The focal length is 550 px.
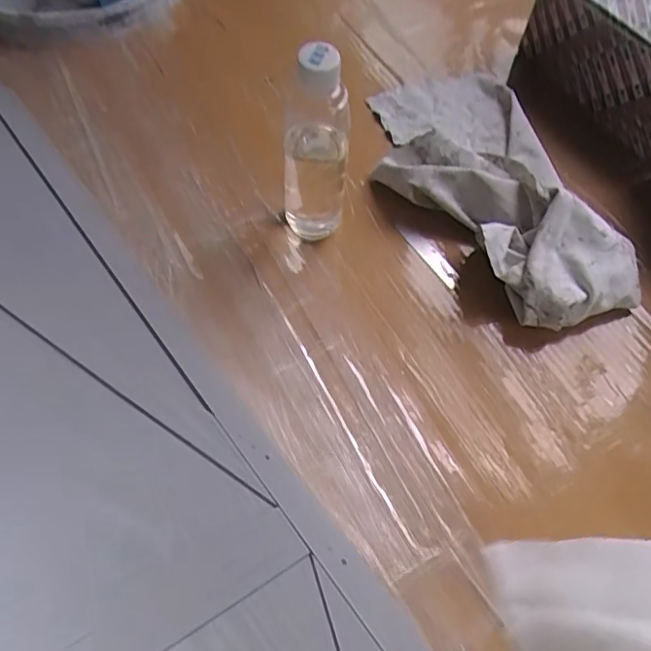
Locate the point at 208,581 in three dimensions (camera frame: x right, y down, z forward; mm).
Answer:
(-70, 153, 327)

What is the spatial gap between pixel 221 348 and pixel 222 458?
0.122m

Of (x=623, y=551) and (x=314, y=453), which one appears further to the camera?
(x=314, y=453)

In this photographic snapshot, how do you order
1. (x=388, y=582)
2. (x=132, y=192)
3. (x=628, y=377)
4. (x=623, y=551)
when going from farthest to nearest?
(x=132, y=192), (x=628, y=377), (x=388, y=582), (x=623, y=551)

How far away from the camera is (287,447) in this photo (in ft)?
1.479

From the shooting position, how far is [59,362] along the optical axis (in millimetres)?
392

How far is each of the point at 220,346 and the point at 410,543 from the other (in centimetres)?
23.4

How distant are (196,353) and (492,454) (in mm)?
274

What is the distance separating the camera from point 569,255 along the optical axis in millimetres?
496

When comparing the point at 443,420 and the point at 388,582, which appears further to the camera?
the point at 443,420

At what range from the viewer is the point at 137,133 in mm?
643

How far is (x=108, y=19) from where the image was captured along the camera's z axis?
0.649 m

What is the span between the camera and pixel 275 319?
1.662 ft

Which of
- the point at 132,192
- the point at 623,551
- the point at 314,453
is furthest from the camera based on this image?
the point at 132,192

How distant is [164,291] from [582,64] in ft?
1.717

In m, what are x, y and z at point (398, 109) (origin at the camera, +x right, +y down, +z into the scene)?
(0.087, -0.255, 0.647)

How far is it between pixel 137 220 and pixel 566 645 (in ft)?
1.635

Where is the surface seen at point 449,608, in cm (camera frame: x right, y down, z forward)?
(9.1, 20.7, 40.1)

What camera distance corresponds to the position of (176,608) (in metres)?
0.303

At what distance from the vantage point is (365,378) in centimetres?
49.2

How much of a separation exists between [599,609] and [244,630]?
19.0cm

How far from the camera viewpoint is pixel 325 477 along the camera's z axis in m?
0.446

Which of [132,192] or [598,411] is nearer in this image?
[598,411]
